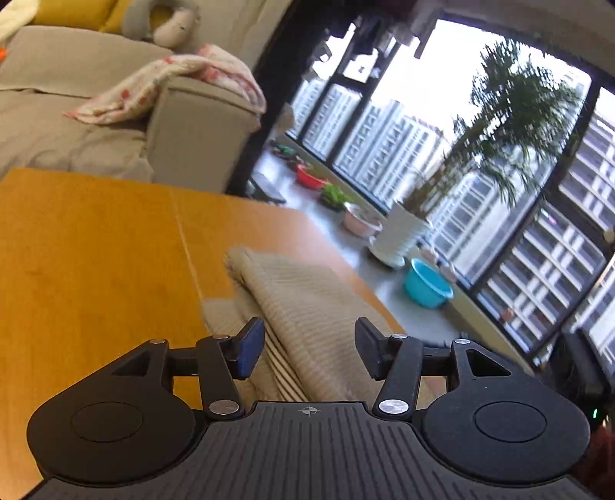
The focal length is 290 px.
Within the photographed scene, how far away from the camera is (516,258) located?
5.294ft

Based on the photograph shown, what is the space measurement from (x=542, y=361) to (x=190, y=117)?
2242mm

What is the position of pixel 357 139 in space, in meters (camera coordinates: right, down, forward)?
(0.506, -1.172, 2.750)

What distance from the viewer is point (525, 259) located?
155.9cm

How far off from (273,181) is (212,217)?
2082 millimetres

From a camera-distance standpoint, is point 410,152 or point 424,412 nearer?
point 424,412

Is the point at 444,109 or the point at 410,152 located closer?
the point at 444,109

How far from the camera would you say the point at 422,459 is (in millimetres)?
42

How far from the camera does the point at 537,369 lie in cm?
133.6

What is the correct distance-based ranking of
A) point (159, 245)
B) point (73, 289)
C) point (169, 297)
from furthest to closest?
1. point (159, 245)
2. point (169, 297)
3. point (73, 289)

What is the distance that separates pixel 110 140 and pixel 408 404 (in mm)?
781

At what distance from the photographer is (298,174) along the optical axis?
2.66m

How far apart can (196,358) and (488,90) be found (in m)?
2.18

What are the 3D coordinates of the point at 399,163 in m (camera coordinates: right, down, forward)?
(0.828, -0.813, 2.417)

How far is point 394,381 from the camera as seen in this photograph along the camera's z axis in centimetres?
7.0

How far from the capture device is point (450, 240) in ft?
6.62

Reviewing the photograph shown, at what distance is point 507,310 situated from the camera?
1.65m
